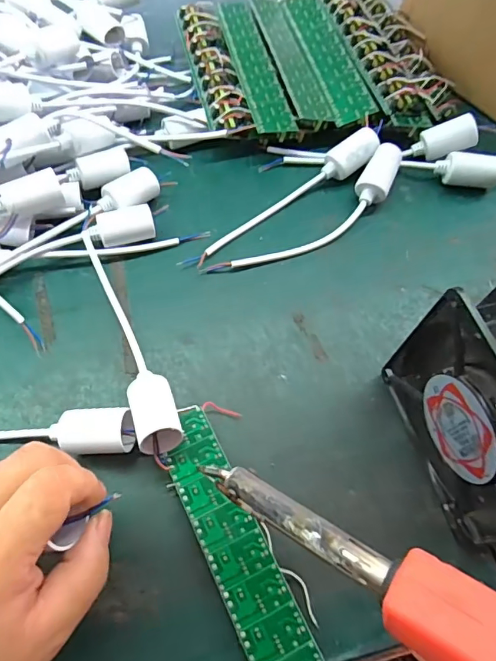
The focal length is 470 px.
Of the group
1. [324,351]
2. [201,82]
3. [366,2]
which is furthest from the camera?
[366,2]

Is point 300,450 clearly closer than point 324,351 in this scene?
Yes

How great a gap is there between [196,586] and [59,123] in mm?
358

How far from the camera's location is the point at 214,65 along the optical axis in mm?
457

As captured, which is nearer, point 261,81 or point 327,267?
point 327,267

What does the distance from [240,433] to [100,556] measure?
122mm

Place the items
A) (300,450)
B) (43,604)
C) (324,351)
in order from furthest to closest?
(324,351) → (300,450) → (43,604)

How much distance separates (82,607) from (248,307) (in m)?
0.23

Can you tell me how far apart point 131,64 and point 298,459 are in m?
0.42

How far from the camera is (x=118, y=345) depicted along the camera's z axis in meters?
0.34

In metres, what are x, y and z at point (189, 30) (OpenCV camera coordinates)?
(-0.061, -0.313, 0.478)

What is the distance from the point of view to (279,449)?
12.65 inches

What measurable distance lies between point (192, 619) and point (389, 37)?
1.775 feet

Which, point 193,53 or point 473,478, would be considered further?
point 193,53

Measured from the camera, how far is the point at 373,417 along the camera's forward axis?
0.34 metres

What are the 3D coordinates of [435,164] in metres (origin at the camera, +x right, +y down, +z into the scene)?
(0.168, -0.150, 0.434)

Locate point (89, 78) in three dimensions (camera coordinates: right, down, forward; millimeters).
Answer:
(-157, -249, 446)

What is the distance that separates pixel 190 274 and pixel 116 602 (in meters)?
0.23

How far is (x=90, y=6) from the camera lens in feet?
1.59

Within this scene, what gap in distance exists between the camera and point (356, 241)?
40.5 centimetres

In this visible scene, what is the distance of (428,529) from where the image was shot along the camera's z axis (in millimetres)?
306

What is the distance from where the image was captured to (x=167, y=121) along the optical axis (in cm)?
42.3

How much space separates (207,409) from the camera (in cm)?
32.2
